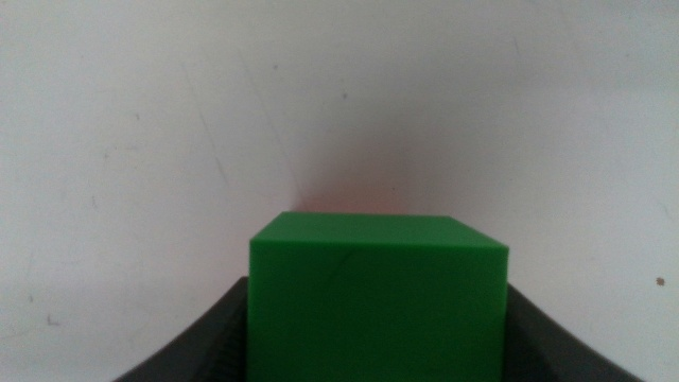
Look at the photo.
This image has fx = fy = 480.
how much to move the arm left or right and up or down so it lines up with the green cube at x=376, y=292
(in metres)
Right by 0.001m / up by 0.017m.
